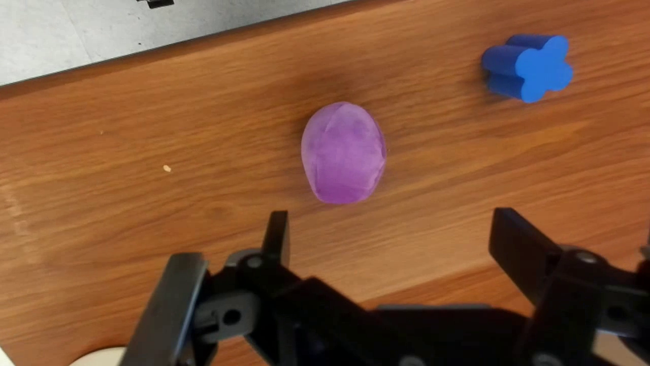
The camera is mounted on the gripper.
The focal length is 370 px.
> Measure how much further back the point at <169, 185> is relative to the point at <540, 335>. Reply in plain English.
It's 19.9 centimetres farther away.
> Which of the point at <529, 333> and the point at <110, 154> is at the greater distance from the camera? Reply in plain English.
The point at <110, 154> sits farther back.
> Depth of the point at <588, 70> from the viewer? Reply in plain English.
Around 28.6 centimetres.
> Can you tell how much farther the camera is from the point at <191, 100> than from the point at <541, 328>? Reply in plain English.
Close to 17.5 centimetres.
